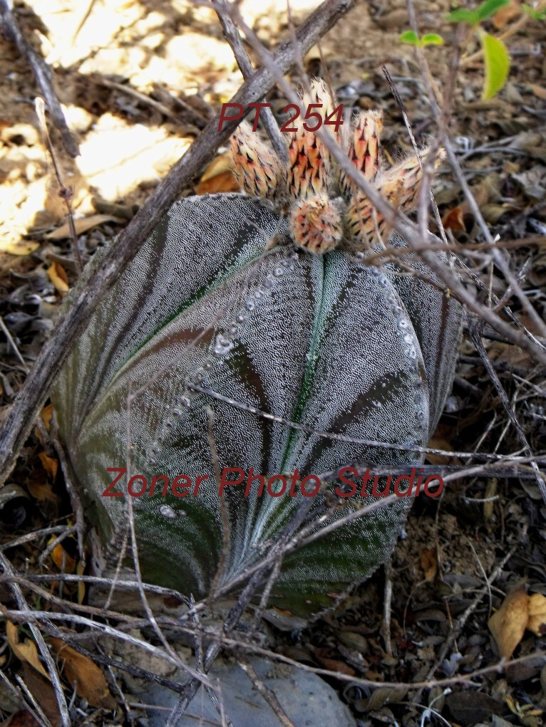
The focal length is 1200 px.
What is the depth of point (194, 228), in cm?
49.5
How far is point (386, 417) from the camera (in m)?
0.480
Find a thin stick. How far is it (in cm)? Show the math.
Location: (221, 505)
Endpoints: (208, 406), (214, 595)
Size in pixels = sqrt((214 - 208)**2 + (595 - 406)**2) = 189 px
True size ~ 6.9 cm
Distance = focal length * true size / size in pixels = 1200 * 6.9 / 189 = 43.8 cm
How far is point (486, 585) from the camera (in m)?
0.570
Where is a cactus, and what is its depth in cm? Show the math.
Location: (252, 369)
Endpoints: (165, 584), (362, 122)
Size in pixels = sqrt((362 - 165)**2 + (584 - 122)**2) = 502 px
True size ~ 20.2 cm
Distance = focal length * true size / size in pixels = 1200 * 20.2 / 502 = 48.3 cm
